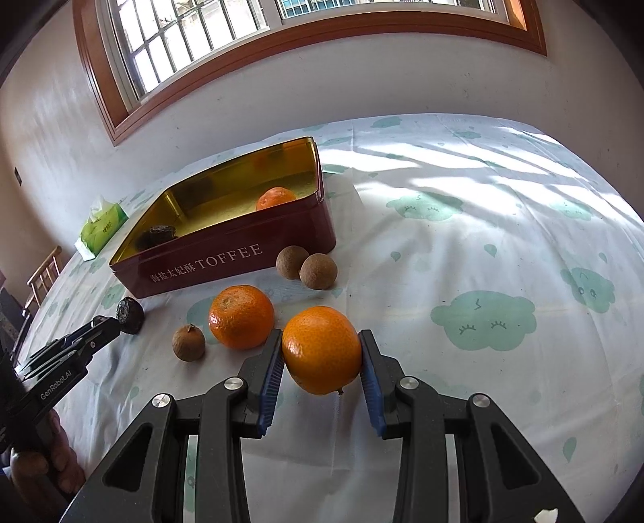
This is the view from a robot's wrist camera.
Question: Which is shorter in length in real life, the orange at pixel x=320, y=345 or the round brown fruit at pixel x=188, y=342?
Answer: the round brown fruit

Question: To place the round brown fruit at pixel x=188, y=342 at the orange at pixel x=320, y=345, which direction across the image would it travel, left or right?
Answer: right

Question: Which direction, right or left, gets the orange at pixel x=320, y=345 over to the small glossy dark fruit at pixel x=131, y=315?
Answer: left

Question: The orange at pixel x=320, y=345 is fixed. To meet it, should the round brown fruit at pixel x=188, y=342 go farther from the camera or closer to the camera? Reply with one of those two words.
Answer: closer

